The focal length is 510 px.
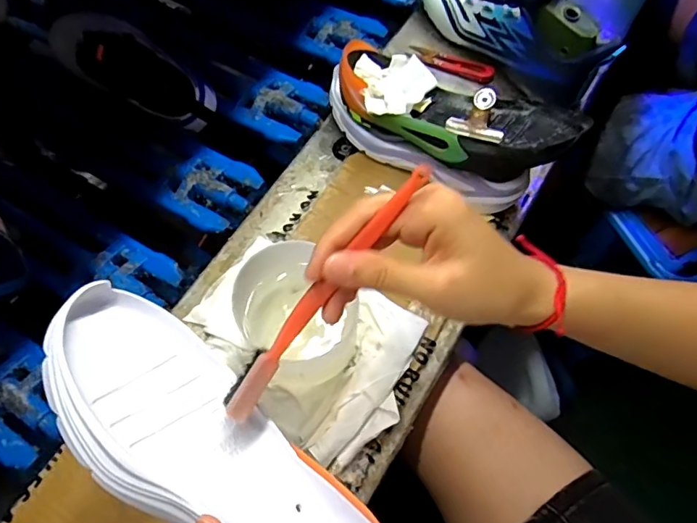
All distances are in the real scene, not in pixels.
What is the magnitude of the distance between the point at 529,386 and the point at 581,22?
2.042ft

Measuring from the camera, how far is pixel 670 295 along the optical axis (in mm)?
291

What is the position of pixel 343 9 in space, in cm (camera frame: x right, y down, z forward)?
(-0.7, -34.3, 71.1)

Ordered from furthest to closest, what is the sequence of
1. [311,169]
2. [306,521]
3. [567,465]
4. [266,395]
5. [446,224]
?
[311,169] > [567,465] > [266,395] > [306,521] > [446,224]

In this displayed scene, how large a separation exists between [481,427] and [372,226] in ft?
0.900

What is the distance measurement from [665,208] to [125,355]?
76.4cm

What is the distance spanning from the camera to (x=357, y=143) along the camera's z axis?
0.537m

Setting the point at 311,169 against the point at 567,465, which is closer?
the point at 567,465

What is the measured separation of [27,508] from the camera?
1.266 ft

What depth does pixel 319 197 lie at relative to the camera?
52.6cm

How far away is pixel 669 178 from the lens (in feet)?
2.378

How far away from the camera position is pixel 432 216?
0.833ft

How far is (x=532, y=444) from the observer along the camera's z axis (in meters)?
0.461

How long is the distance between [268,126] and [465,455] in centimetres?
42.0

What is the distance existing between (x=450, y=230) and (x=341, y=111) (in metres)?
0.320

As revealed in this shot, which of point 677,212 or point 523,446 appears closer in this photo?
point 523,446

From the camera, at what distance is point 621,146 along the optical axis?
74.1cm

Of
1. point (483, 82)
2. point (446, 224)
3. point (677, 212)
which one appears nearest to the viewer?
point (446, 224)

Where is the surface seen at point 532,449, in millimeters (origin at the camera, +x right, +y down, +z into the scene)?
(164, 168, 458)

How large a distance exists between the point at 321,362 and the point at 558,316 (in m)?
0.221

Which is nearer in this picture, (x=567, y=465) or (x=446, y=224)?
(x=446, y=224)

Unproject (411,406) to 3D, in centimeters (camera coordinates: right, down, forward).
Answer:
(5.3, 12.3, 43.5)

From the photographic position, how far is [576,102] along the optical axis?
1.894 ft
